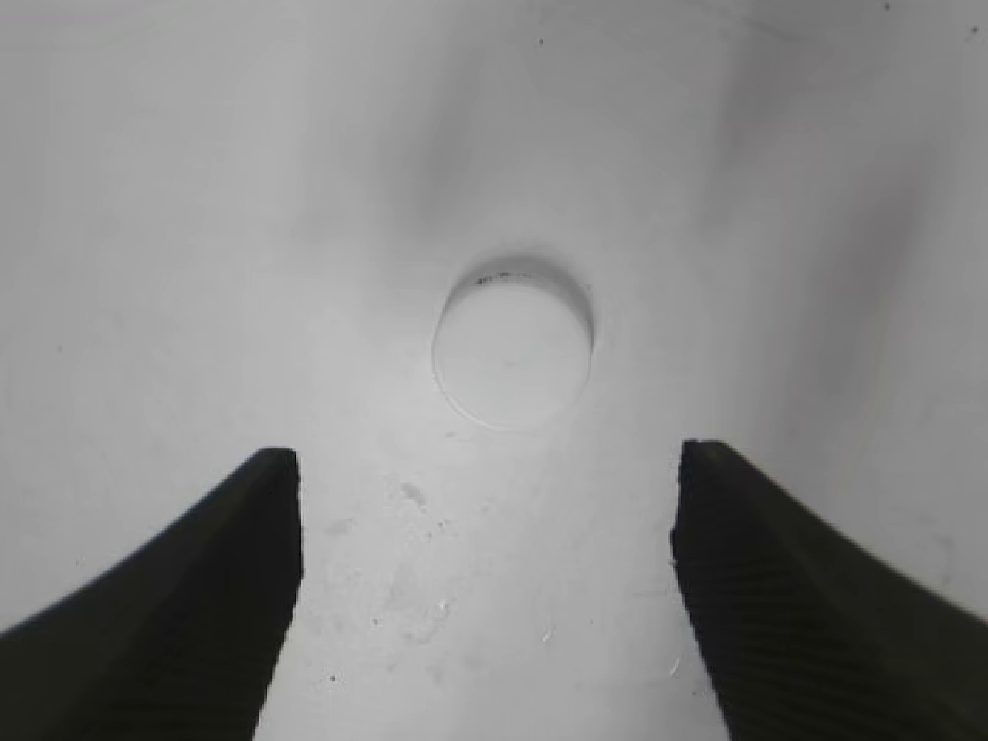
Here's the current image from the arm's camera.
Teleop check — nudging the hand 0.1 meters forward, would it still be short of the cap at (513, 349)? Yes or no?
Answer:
no
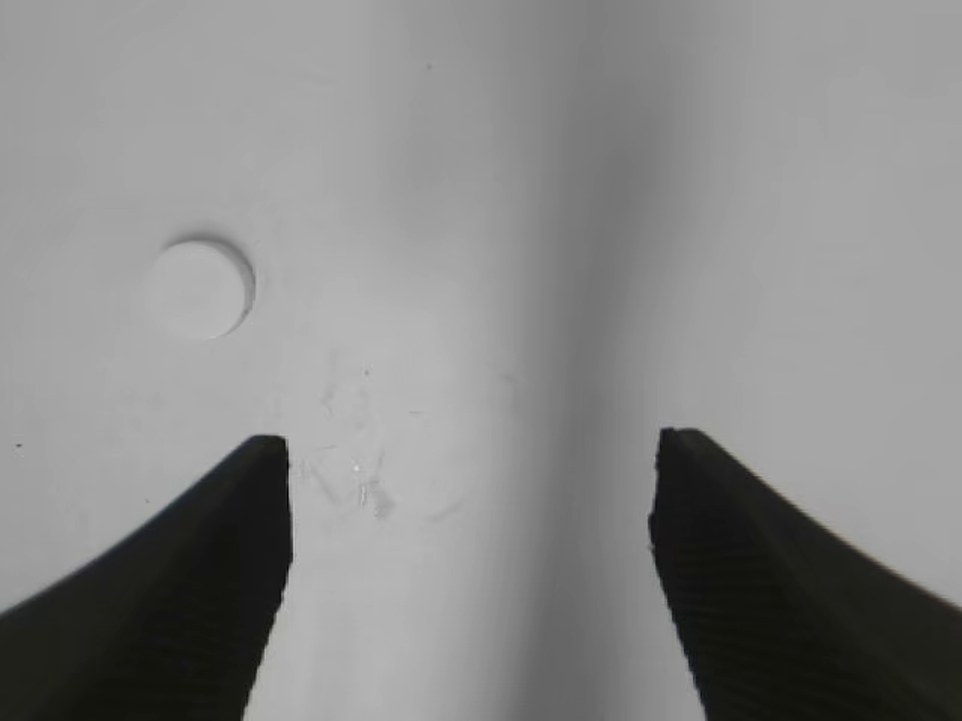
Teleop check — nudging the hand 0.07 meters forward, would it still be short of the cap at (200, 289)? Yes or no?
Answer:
yes
